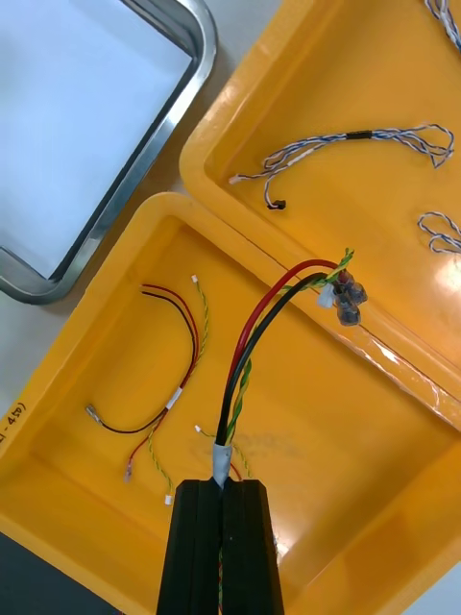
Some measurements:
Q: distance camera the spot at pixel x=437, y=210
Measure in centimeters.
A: 29.3cm
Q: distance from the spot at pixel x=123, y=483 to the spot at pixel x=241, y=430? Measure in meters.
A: 0.128m
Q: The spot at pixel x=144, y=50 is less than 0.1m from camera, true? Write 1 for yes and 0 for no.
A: 0
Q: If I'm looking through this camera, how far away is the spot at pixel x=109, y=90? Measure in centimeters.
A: 29.0cm
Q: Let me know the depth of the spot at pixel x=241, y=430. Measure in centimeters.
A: 34.2cm
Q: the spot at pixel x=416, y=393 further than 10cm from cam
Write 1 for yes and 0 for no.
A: 1
